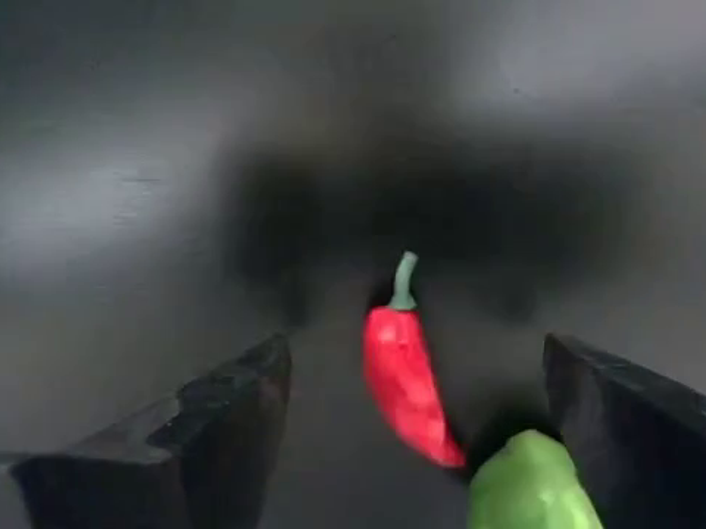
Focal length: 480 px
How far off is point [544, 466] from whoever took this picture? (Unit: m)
Approx. 0.111m.
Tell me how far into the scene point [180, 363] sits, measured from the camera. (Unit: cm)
Approx. 13.5cm.
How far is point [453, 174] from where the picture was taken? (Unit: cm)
Approx. 10.9cm.
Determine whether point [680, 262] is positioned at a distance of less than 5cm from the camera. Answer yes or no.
No.
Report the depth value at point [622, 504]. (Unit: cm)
Approx. 7.4cm.
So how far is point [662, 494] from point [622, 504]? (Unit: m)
Approx. 0.011m.
